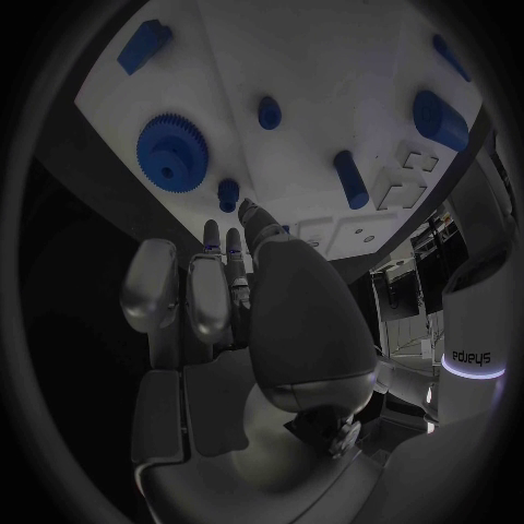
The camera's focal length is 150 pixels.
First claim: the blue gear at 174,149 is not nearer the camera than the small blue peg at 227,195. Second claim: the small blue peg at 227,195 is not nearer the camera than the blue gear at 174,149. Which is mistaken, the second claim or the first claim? the first claim
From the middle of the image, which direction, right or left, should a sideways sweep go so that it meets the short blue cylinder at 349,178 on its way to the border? right
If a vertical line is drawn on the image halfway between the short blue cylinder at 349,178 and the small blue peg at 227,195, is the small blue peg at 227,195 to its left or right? left
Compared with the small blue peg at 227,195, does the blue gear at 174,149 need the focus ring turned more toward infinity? no
